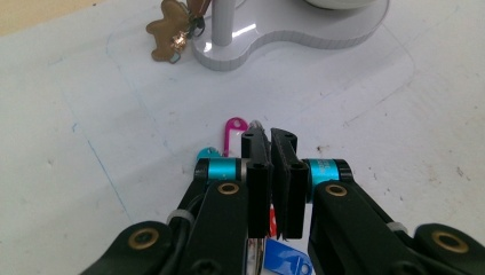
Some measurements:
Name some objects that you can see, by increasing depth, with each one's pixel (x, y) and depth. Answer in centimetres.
red plastic key tag: [237, 126]; 22.8 cm
brown bear keychain: [180, 22]; 22.8 cm

